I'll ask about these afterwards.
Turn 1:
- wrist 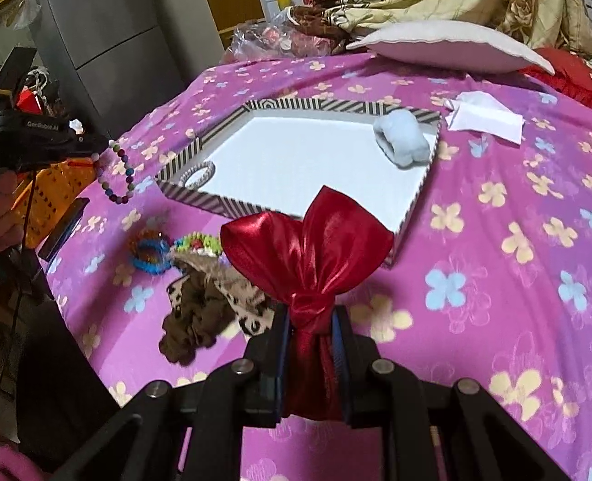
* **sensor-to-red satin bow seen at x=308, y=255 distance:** 12.4cm
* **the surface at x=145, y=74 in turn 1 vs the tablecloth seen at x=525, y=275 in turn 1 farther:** the surface at x=145, y=74 in turn 1
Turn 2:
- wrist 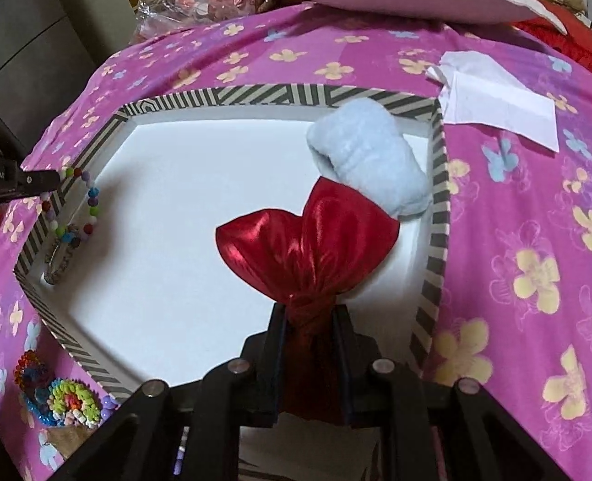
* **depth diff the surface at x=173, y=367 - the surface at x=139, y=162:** -10.3cm
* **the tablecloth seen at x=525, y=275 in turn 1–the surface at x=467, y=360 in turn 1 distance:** 9.1cm
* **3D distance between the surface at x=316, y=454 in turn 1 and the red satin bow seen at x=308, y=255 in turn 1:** 13.5cm
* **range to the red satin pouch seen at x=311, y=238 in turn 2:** 11.9cm
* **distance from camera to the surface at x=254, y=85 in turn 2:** 19.7cm
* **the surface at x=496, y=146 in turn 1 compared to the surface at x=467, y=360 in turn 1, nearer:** the surface at x=467, y=360 in turn 1
